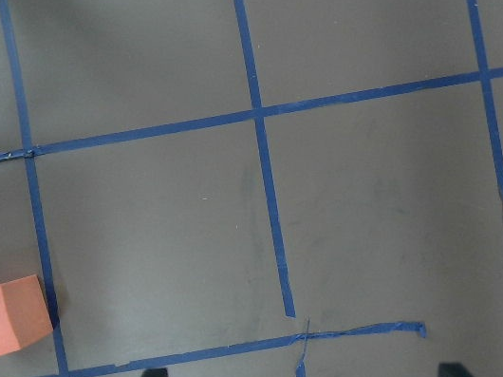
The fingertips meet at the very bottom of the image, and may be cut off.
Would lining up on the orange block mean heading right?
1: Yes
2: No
2
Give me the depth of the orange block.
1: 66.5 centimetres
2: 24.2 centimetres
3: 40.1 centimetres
3
